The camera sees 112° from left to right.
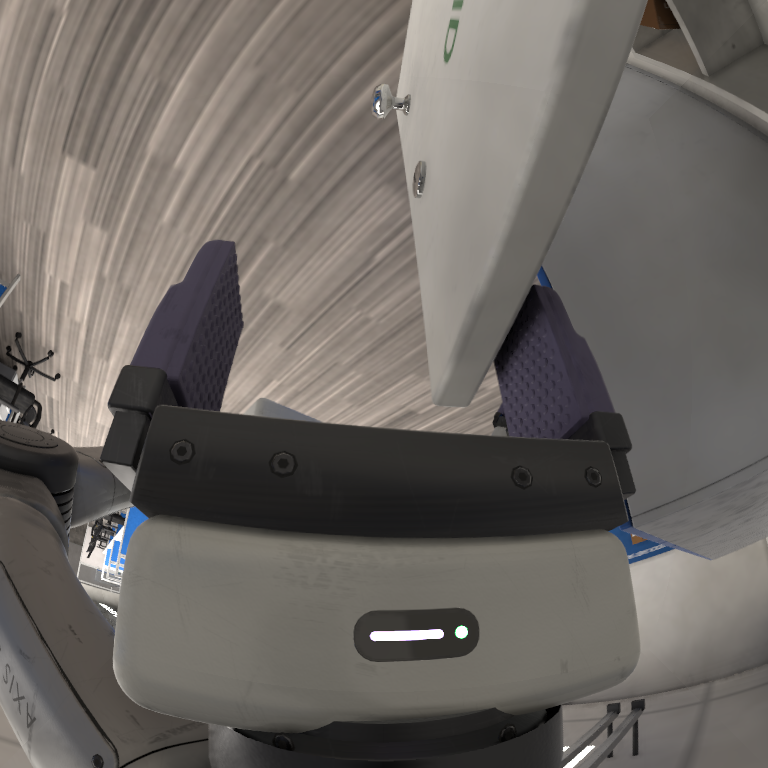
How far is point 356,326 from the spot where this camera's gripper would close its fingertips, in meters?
2.429

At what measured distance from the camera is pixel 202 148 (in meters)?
1.492

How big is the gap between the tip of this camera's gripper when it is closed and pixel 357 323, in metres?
2.409

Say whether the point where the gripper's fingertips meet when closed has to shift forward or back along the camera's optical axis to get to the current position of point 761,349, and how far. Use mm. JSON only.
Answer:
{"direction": "forward", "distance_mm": 143}

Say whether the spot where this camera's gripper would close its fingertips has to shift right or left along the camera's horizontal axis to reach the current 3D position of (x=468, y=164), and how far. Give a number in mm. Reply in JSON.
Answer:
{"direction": "right", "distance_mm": 29}

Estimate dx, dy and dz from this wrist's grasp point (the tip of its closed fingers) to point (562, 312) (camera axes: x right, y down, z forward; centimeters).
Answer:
(5.7, 0.5, -1.5)

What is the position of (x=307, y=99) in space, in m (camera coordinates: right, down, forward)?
(-0.329, -1.223, 1.357)

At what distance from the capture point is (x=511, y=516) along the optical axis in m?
0.064

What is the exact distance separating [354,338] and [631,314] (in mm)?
2269

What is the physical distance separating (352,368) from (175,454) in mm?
2832

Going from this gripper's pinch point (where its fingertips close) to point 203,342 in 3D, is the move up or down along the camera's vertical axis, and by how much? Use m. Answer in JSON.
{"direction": "down", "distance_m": 0.017}

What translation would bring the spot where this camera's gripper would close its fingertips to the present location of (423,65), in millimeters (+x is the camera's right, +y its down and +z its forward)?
(29, -195, 81)

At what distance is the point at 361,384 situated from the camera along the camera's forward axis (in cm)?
304.4

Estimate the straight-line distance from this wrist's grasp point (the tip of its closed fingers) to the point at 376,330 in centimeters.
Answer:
245.2

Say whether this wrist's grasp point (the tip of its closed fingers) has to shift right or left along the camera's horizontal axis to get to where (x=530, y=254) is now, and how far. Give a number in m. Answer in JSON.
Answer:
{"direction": "right", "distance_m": 0.039}

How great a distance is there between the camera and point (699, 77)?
223 mm

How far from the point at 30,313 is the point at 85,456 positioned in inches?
129.68

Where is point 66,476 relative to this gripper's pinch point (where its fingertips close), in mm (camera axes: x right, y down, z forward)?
(-219, 91, 75)

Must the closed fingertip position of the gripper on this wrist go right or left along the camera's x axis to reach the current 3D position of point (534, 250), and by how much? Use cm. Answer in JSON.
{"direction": "right", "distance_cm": 3.9}

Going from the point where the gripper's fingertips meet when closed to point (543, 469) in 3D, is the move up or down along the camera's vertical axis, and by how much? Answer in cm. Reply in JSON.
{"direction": "down", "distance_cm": 4.4}
